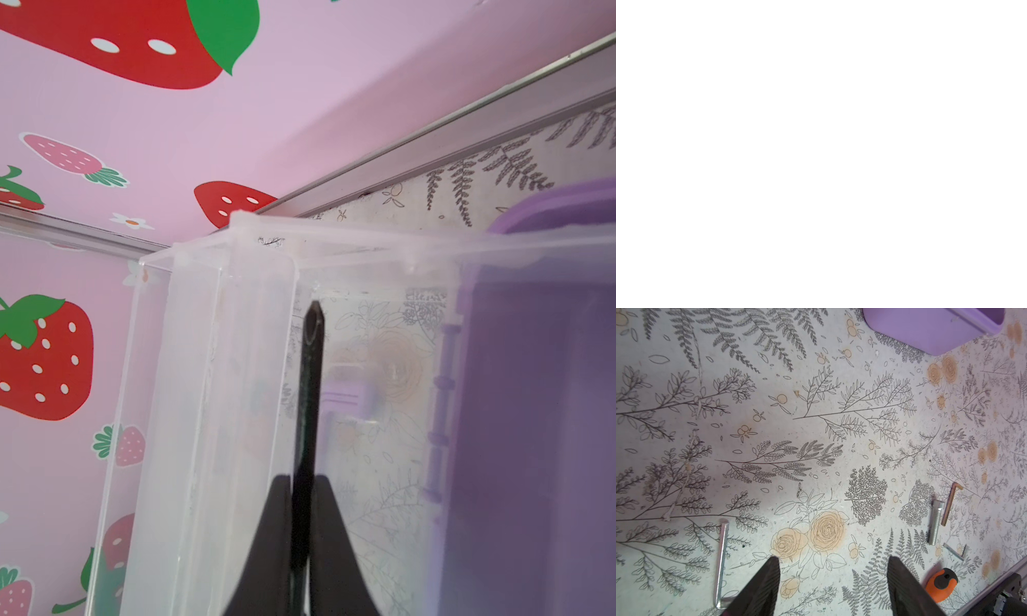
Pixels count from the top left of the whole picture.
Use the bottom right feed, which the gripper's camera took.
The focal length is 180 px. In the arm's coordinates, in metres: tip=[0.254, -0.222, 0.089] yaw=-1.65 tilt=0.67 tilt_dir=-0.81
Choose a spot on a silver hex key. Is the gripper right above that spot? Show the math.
Silver hex key: pixel (721, 559)
Going straight down, the gripper lands at: (791, 524)
Gap right in the picture ≈ -0.056 m
Gap up in the picture ≈ -0.017 m
Picture right, in the arm's axes = (cos(yaw), sin(yaw)) = (cos(-1.65), sin(-1.65)) = (-0.079, -0.997)
Picture up, in the arm's axes = (-sin(yaw), cos(yaw)) = (0.997, -0.079)
Move = gap right × picture right + gap up × picture up = -0.056 × (-0.079, -0.997) + (-0.017) × (0.997, -0.079) = (-0.013, 0.057) m
Target = tip + move = (0.254, -0.222) + (-0.013, 0.057) = (0.241, -0.165) m
Distance to move = √((-0.013)² + 0.057²) = 0.058 m
Lined up (within 0.02 m)? 0.058 ≥ 0.02, so no
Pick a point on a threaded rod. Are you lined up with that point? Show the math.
Threaded rod: pixel (935, 521)
Going straight down, the gripper lands at: (791, 524)
Gap right in the picture ≈ 0.203 m
Gap up in the picture ≈ -0.024 m
Picture right, in the arm's axes = (cos(yaw), sin(yaw)) = (cos(-1.65), sin(-1.65)) = (-0.079, -0.997)
Picture up, in the arm's axes = (-sin(yaw), cos(yaw)) = (0.997, -0.079)
Move = gap right × picture right + gap up × picture up = 0.203 × (-0.079, -0.997) + (-0.024) × (0.997, -0.079) = (-0.040, -0.200) m
Target = tip + move = (0.254, -0.222) + (-0.040, -0.200) = (0.214, -0.422) m
Distance to move = √((-0.040)² + (-0.200)²) = 0.204 m
Lined up (within 0.02 m)? 0.204 ≥ 0.02, so no
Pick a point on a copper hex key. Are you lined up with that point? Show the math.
Copper hex key: pixel (949, 503)
Going straight down, the gripper lands at: (791, 524)
Gap right in the picture ≈ 0.244 m
Gap up in the picture ≈ -0.005 m (as if seen from straight overhead; perspective puts the point's pixel above the landing spot)
Picture right, in the arm's axes = (cos(yaw), sin(yaw)) = (cos(-1.65), sin(-1.65)) = (-0.079, -0.997)
Picture up, in the arm's axes = (-sin(yaw), cos(yaw)) = (0.997, -0.079)
Move = gap right × picture right + gap up × picture up = 0.244 × (-0.079, -0.997) + (-0.005) × (0.997, -0.079) = (-0.024, -0.243) m
Target = tip + move = (0.254, -0.222) + (-0.024, -0.243) = (0.230, -0.465) m
Distance to move = √((-0.024)² + (-0.243)²) = 0.244 m
Lined up (within 0.02 m)? 0.244 ≥ 0.02, so no
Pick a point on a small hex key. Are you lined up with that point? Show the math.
Small hex key: pixel (954, 552)
Going straight down, the gripper lands at: (791, 524)
Gap right in the picture ≈ 0.263 m
Gap up in the picture ≈ -0.080 m
Picture right, in the arm's axes = (cos(yaw), sin(yaw)) = (cos(-1.65), sin(-1.65)) = (-0.079, -0.997)
Picture up, in the arm's axes = (-sin(yaw), cos(yaw)) = (0.997, -0.079)
Move = gap right × picture right + gap up × picture up = 0.263 × (-0.079, -0.997) + (-0.080) × (0.997, -0.079) = (-0.101, -0.256) m
Target = tip + move = (0.254, -0.222) + (-0.101, -0.256) = (0.153, -0.478) m
Distance to move = √((-0.101)² + (-0.256)²) = 0.275 m
Lined up (within 0.02 m)? 0.275 ≥ 0.02, so no
